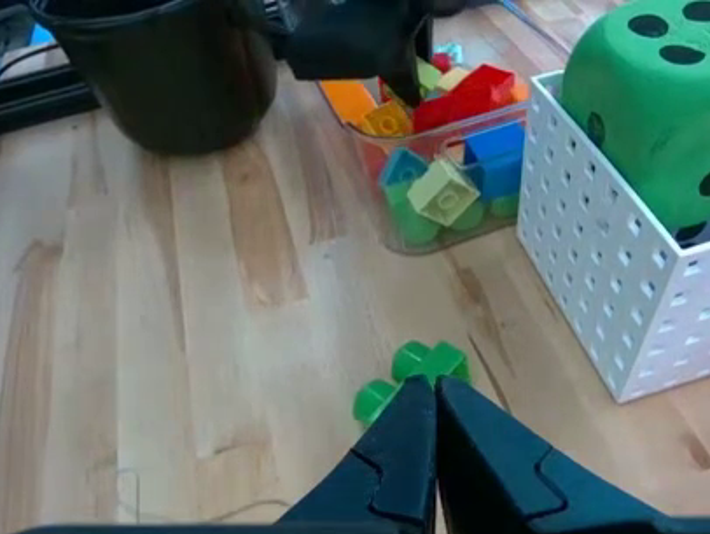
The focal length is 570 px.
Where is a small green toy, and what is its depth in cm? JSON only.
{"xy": [436, 361], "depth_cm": 31.1}
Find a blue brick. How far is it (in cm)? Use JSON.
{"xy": [494, 147], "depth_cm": 36.5}
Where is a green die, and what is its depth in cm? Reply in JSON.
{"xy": [689, 77], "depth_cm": 22.0}
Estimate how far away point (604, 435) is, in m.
0.308
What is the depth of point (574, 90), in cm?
27.2
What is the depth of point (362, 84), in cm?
50.7
